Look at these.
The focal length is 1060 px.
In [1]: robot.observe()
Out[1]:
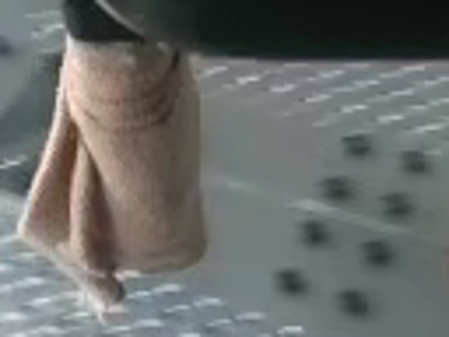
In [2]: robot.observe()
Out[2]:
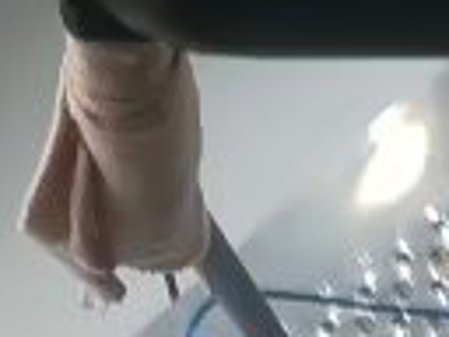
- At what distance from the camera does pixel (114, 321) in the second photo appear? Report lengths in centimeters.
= 135.4
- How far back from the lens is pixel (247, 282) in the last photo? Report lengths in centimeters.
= 28.9
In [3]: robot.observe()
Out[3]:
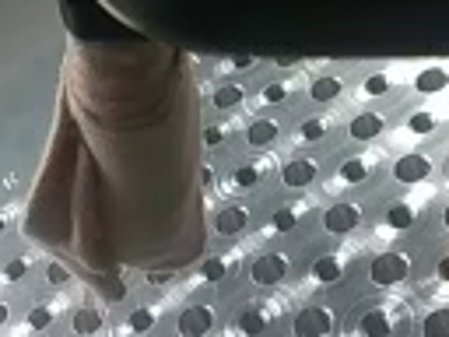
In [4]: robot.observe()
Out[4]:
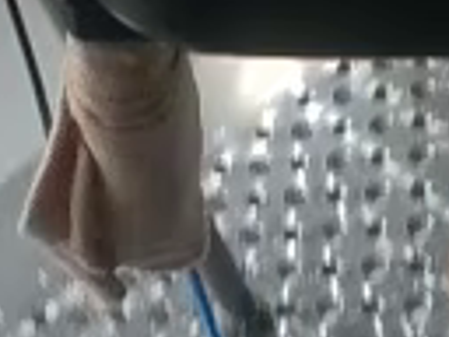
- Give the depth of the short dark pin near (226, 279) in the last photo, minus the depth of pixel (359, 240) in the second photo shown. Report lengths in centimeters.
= -10.7
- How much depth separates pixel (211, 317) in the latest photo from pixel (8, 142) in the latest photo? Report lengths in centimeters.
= 103.0
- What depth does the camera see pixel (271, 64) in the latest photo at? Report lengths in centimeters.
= 40.1
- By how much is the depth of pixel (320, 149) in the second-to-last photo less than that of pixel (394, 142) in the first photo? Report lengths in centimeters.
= 28.0
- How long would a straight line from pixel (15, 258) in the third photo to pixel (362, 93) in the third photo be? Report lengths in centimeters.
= 9.7
